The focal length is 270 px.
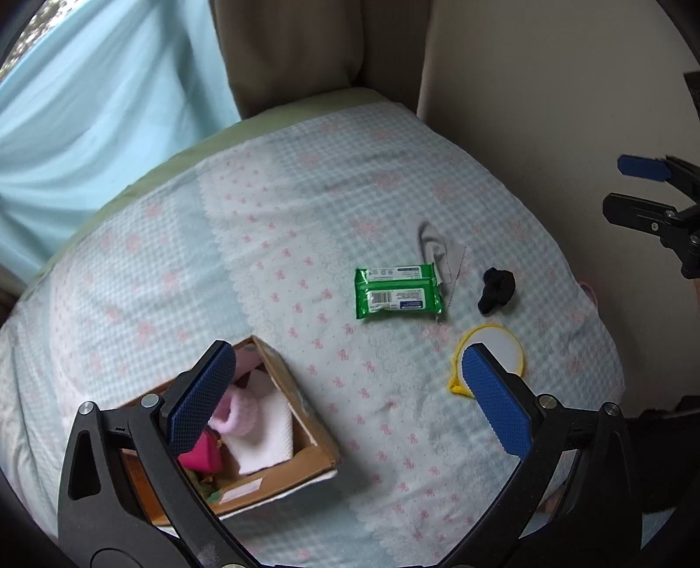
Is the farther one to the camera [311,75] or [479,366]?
[311,75]

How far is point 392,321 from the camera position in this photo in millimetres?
374

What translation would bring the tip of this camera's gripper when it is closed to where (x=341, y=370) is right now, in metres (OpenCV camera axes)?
(-0.013, 0.102, 0.217)

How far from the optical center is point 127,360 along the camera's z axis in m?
0.34

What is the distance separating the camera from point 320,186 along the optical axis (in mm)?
474

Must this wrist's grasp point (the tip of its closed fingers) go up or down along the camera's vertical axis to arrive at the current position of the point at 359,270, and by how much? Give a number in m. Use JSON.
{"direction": "up", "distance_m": 0.034}

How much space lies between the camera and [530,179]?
539 millimetres

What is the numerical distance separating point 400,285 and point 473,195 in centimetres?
24.9

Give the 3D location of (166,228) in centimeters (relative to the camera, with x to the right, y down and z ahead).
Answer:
(-37.1, -8.4, 44.9)

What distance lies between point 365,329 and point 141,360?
1.277 feet

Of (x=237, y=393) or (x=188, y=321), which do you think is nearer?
(x=237, y=393)

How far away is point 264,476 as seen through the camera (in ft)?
0.80

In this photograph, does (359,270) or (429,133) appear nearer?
(359,270)

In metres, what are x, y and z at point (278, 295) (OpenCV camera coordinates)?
(-0.108, 0.039, 0.393)

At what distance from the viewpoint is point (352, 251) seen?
0.42 metres

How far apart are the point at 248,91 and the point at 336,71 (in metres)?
0.24

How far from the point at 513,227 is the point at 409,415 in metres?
0.37

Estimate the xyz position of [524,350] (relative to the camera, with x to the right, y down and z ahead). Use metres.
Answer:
(0.268, 0.124, 0.337)

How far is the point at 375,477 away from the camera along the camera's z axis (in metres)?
0.28

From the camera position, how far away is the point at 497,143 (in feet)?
1.90

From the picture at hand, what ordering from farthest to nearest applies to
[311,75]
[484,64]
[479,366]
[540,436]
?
1. [311,75]
2. [484,64]
3. [479,366]
4. [540,436]

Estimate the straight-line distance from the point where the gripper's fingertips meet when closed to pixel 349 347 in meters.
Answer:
0.24

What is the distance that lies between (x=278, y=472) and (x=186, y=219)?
46.7 centimetres

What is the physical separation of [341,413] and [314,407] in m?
0.04

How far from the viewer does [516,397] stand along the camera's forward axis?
0.07 meters

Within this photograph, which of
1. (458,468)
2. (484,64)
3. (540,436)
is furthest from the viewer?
(484,64)

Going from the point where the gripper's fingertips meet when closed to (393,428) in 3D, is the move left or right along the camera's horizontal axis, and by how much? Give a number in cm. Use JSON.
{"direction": "right", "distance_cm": 5.7}
